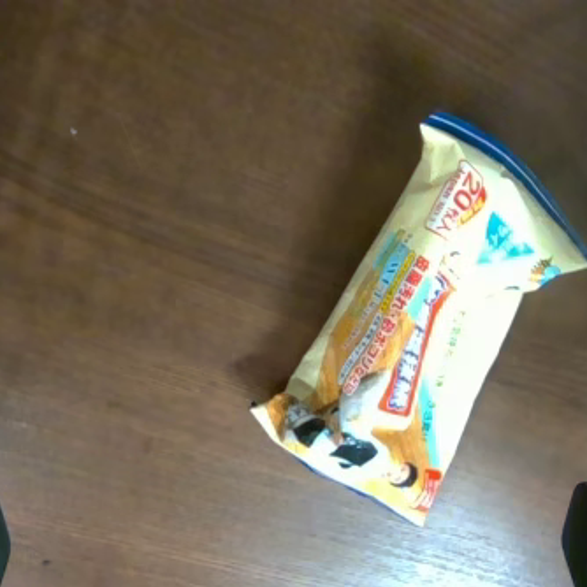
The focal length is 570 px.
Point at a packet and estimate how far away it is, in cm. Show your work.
Location: (477, 239)
Edges: (337, 480), (525, 166)
Size in pixels = √((525 − 337)² + (480 − 166)²) = 366 px
Actual size ≈ 19.7 cm
Distance = focal length × actual size ÷ size in pixels = 570 × 19.7 ÷ 366 = 30.7 cm
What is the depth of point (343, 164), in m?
0.330
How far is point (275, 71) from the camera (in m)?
0.316
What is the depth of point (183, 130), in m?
0.313
